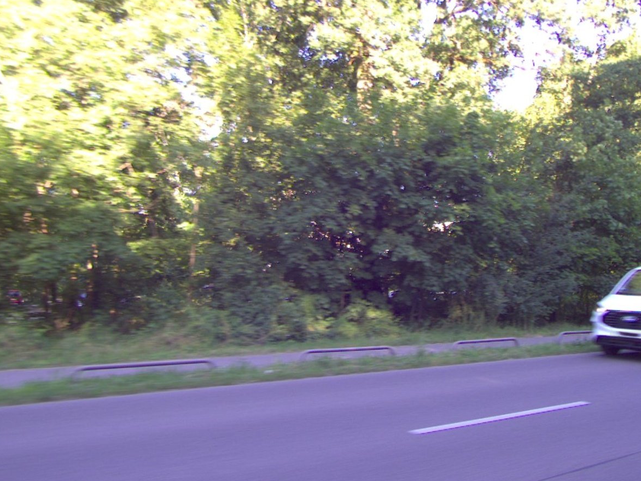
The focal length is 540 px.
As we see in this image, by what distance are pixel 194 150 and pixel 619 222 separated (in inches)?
677

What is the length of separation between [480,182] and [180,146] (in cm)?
835

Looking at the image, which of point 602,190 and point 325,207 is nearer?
point 325,207

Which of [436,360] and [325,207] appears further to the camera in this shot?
[325,207]

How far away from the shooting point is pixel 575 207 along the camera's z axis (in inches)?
712

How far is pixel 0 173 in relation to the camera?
34.7 ft

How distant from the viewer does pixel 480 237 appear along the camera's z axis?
689 inches

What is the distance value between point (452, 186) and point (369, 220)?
258cm

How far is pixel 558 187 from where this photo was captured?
21.1 m

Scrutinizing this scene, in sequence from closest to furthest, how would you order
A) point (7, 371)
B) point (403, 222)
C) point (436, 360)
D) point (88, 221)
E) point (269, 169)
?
point (7, 371) < point (436, 360) < point (88, 221) < point (403, 222) < point (269, 169)

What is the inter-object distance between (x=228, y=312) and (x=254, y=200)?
3.25 metres

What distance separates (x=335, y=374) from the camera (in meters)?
8.03

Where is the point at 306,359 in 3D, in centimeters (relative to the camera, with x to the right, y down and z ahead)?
(-24, 190, 884)

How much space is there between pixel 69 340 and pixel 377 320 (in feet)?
27.1

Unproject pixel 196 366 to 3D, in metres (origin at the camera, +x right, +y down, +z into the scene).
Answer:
(-1.83, 1.78, 7.73)

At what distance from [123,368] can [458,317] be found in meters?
12.2

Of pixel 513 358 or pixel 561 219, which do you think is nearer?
pixel 513 358

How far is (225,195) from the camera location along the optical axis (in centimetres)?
1519

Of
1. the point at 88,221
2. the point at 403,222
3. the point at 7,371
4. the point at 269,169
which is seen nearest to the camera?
the point at 7,371

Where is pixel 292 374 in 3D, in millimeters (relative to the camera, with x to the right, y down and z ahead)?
(-435, 1954, 8091)

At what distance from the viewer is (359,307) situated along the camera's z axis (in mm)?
16360

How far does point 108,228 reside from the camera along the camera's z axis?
1167cm

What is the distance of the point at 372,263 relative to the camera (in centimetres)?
1613
